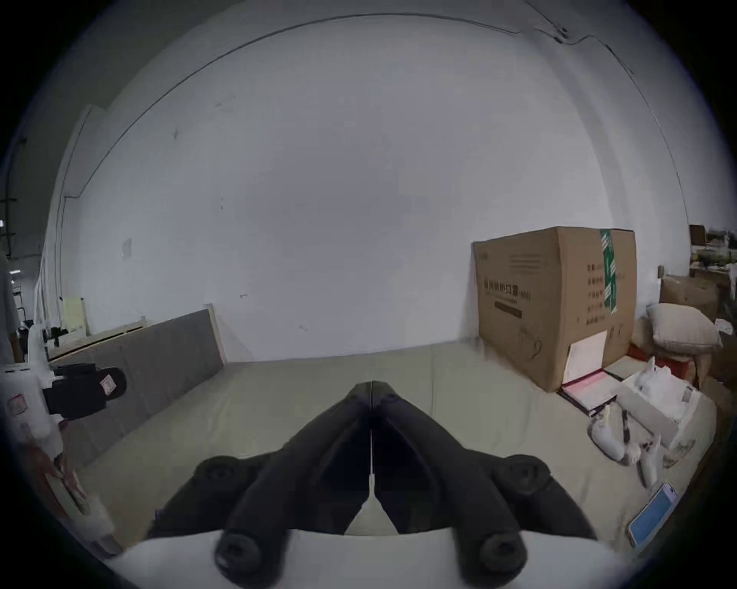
**Quick one: depth of the point at (489, 404)? Reply in plain English.**
Close to 20.7 inches.

**What is the true 3D distance from the point at (410, 375) to the point at (386, 186)? Reply in plain English.**
That's roughly 34.7 inches.

**Report the point-to-point distance between the point at (217, 420) and the point at (228, 418). Reply in plain English.**
roughly 1.8 inches

